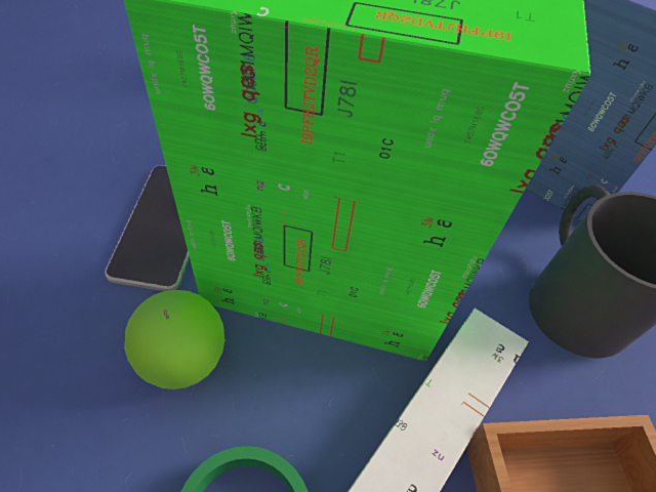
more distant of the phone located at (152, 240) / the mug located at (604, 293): The phone
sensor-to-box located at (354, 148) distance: 0.267 m
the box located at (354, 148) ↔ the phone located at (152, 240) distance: 0.282 m
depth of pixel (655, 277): 0.447 m
